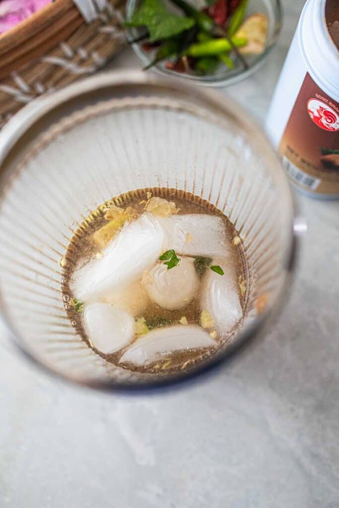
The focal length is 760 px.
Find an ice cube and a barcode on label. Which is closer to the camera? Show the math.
Ice cube: at (166, 344), depth ≈ 35.0 cm
Barcode on label: at (300, 175), depth ≈ 40.3 cm
Comparison: 35.0 < 40.3
Answer: ice cube
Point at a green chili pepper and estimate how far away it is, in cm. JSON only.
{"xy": [214, 46], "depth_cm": 42.9}
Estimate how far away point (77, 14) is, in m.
0.393
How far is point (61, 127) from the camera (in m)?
0.330
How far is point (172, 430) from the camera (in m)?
0.403
